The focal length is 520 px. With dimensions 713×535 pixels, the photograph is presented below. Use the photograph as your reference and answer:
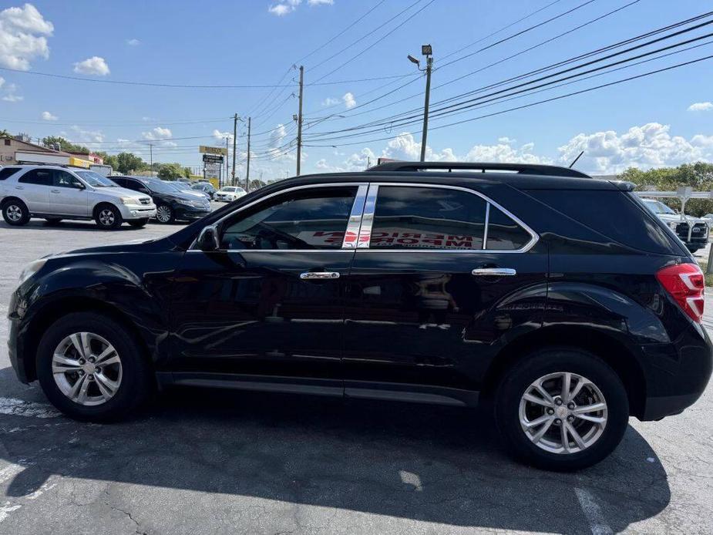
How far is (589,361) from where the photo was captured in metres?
3.12

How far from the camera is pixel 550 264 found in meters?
3.16

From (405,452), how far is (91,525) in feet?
6.05

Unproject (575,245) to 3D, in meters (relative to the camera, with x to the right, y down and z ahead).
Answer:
(1.35, -0.14, 3.19)

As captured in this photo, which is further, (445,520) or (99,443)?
(99,443)

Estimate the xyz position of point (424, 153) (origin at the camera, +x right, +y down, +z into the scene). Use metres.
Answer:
(3.00, -5.02, 22.88)

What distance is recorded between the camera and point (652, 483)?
3.16 m

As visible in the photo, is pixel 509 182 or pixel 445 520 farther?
pixel 509 182

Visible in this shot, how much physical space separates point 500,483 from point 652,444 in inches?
55.1

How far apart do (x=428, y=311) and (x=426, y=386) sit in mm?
493

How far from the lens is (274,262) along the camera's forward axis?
11.1 ft

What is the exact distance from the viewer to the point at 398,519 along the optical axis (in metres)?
2.71

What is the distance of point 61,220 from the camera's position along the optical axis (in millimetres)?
17047

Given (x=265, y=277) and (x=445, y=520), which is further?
(x=265, y=277)

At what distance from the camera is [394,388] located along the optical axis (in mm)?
3303

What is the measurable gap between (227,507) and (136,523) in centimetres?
45

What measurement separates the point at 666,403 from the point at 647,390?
133 mm

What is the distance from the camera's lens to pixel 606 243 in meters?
3.17

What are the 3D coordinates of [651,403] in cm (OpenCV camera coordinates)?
(178, 82, 312)

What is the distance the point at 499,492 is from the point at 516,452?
0.34 m

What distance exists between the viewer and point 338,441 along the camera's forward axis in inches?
139
